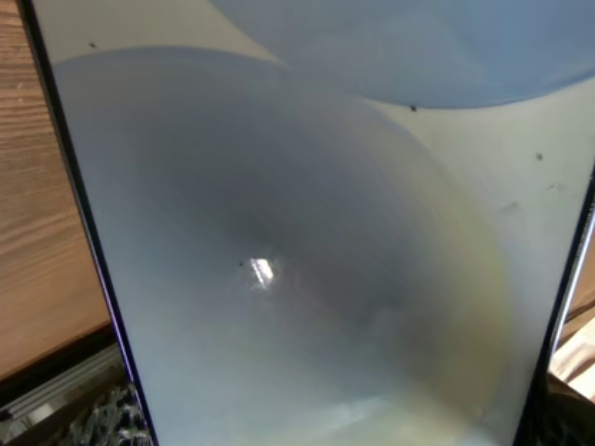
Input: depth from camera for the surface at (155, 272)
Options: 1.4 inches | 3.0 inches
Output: 3.0 inches
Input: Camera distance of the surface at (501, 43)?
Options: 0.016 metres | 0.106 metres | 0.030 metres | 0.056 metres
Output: 0.056 metres
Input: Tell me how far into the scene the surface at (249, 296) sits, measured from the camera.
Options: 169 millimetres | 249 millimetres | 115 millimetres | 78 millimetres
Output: 78 millimetres
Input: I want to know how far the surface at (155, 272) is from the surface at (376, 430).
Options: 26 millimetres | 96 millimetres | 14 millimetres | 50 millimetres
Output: 50 millimetres
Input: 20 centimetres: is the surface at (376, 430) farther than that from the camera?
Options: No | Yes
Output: No
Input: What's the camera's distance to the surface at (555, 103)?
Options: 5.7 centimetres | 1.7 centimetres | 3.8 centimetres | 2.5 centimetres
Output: 5.7 centimetres
